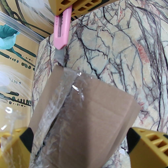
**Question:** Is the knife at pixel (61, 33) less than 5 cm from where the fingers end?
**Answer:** No

